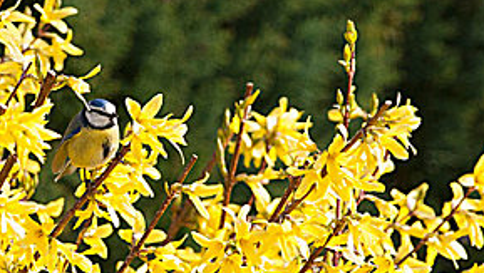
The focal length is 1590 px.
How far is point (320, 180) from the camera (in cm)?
154.4
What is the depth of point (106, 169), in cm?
158.4
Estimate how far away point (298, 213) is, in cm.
160.0
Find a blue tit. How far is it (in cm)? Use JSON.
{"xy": [87, 139], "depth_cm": 158.3}
